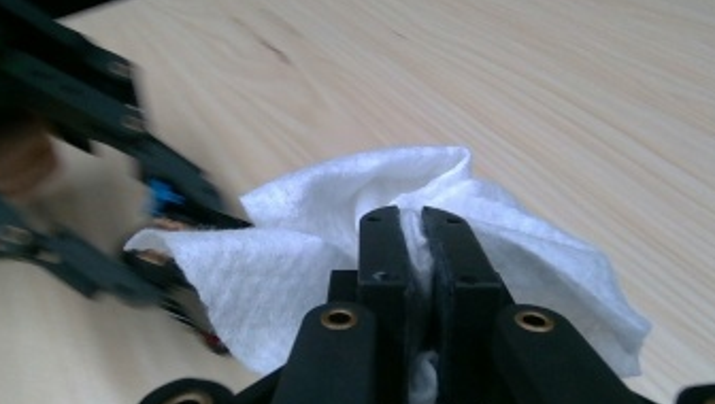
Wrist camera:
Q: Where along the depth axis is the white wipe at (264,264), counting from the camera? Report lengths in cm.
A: 10.4 cm
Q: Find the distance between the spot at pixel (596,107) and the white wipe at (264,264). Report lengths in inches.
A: 9.4 in
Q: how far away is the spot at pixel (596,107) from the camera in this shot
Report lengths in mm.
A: 268 mm
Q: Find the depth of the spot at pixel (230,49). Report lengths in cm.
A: 35.1 cm
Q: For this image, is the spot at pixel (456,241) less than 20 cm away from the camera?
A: yes
